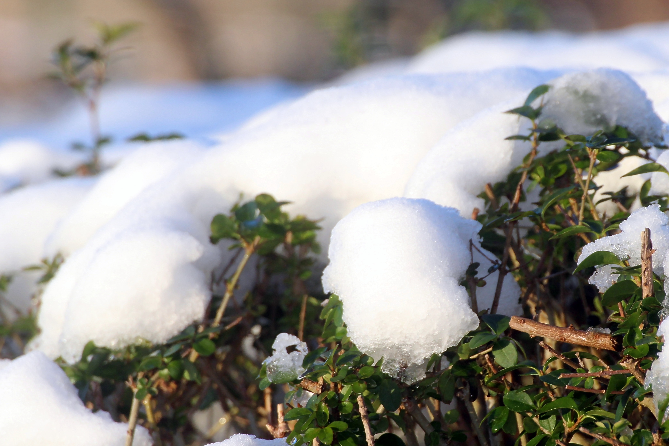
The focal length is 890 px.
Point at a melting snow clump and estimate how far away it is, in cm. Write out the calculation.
Position in the image: (403, 279)
Endpoints: (396, 198), (412, 381)
Span in the image = √((412 − 396)² + (381 − 198)²) = 184 px
Physical span ≈ 11.5 cm
Distance from the camera = focal length × physical span / span in the image = 890 × 11.5 / 184 = 55.6 cm
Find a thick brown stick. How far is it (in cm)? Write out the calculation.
Position in the image: (566, 334)
Endpoints: (508, 323), (621, 345)
Span in the image = √((621 − 508)² + (345 − 323)²) = 115 px
Physical span ≈ 6.7 cm
Distance from the camera = focal length × physical span / span in the image = 890 × 6.7 / 115 = 51.9 cm
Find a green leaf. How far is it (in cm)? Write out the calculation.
Position in the image: (599, 260)
Endpoints: (574, 269), (617, 257)
Span in the image = √((617 − 574)² + (269 − 257)²) = 45 px
Physical span ≈ 2.7 cm
Distance from the camera = focal length × physical span / span in the image = 890 × 2.7 / 45 = 53.4 cm
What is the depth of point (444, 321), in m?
0.54
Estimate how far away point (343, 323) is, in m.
0.57
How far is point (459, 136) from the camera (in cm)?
67.2
